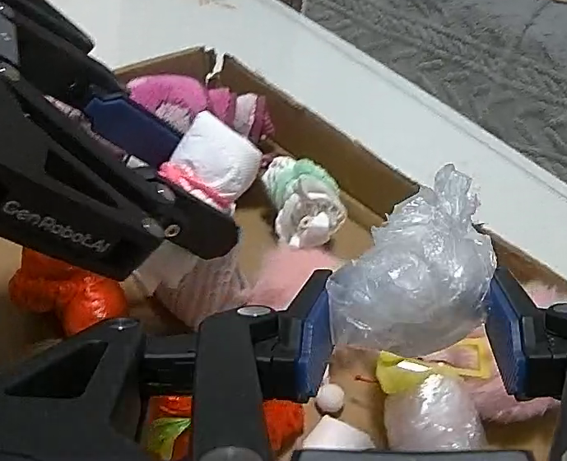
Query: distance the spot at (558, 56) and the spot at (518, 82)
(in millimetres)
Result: 100 mm
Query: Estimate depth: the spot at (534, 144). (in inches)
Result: 41.6 in
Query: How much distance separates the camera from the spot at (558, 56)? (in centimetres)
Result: 95.2 cm
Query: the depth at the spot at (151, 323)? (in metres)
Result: 0.279 m
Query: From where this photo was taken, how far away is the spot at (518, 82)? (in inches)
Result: 40.7 in
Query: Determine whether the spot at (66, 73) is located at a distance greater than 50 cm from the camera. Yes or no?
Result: No
